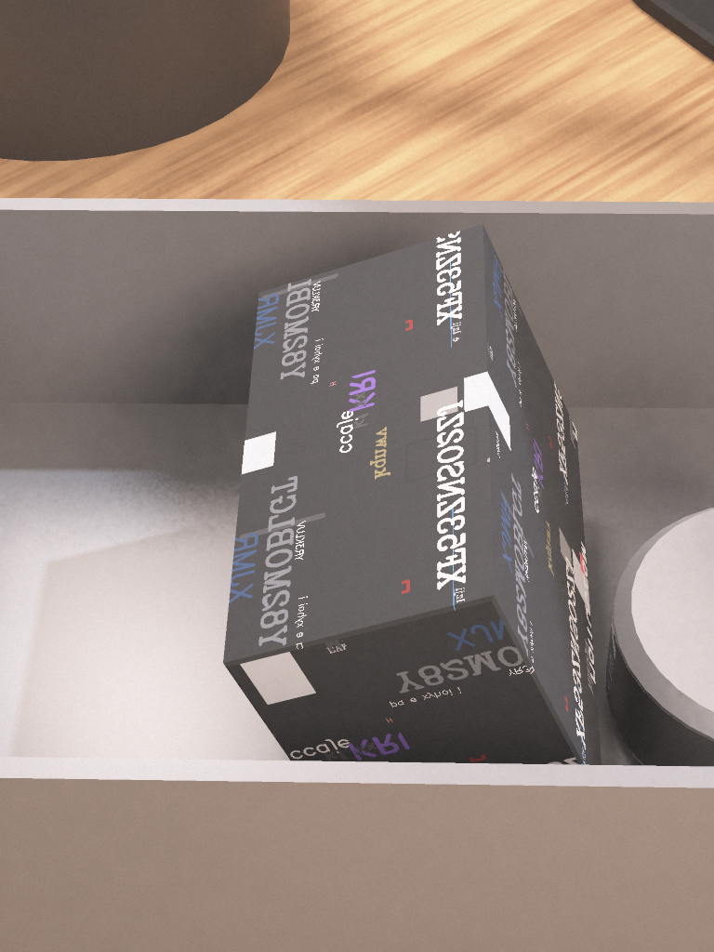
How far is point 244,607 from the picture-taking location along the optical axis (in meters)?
0.448

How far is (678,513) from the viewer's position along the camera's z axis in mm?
569

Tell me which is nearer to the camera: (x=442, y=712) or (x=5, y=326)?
(x=442, y=712)

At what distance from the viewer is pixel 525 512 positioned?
0.471 metres

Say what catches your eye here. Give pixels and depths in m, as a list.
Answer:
- box (411, 522): 0.446 m

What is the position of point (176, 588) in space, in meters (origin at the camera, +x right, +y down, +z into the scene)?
(-0.050, 0.031, 0.551)

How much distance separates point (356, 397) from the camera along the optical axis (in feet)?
1.586

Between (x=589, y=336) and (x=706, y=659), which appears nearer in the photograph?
(x=706, y=659)

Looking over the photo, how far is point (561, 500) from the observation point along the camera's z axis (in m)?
0.514

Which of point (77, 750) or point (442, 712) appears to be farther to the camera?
point (77, 750)

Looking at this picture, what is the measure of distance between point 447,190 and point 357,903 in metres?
0.310

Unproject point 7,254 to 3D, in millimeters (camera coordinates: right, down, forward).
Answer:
(-98, -63, 567)

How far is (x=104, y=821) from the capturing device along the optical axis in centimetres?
42.6

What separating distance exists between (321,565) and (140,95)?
29.3 cm

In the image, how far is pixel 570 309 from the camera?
575 mm

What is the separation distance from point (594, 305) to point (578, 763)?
16.4 cm

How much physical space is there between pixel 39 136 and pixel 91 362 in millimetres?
133

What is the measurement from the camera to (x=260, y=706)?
447mm
